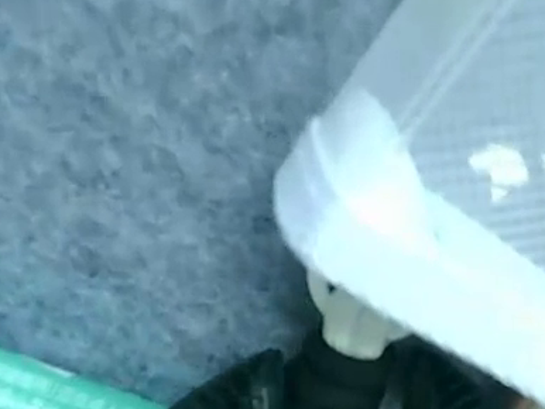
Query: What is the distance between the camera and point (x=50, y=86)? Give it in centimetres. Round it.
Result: 11cm.
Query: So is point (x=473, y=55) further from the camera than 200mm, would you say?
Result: Nope.
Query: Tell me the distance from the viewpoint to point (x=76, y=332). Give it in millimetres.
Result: 124mm.
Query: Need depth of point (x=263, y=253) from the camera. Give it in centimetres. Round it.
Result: 12cm.
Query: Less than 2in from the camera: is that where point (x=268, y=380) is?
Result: Nope.
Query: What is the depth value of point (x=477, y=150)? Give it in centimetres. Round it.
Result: 11cm.
